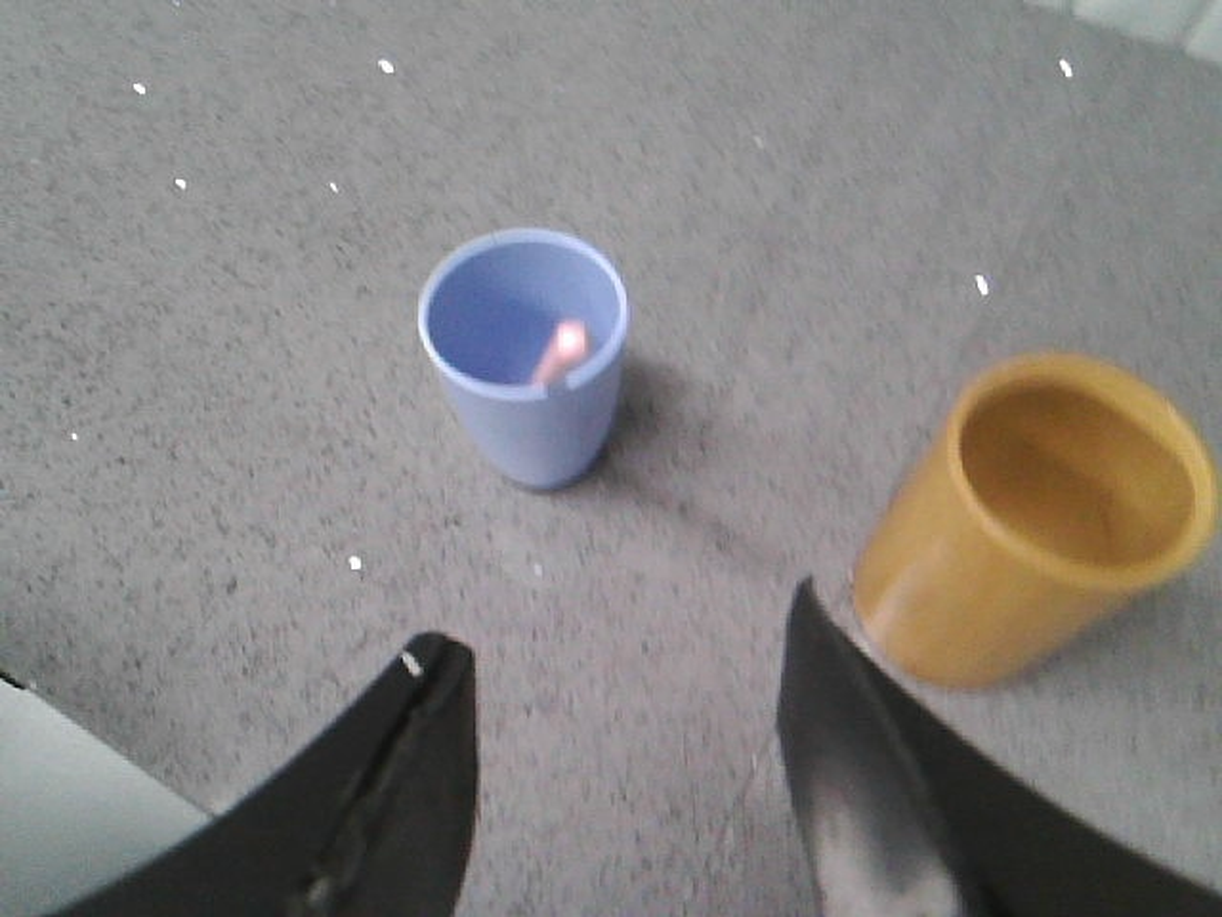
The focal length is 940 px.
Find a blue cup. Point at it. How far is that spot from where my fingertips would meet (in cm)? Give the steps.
Where the fingertips would meet: pixel (629, 694), depth ≈ 11.7 cm
Blue cup: pixel (493, 300), depth ≈ 38.5 cm
Ahead = object depth - fingertip depth = 38.5 - 11.7 = 26.8 cm
Right of the fingertips ≈ -4.9 cm
Down from the fingertips ≈ -8.7 cm
Straight-line distance = √(ahead² + right² + down²) = √(26.8² + (-4.9)² + (-8.7)²) = 28.6 cm
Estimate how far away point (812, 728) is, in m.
0.10
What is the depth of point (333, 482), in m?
0.44
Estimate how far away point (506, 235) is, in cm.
36.7
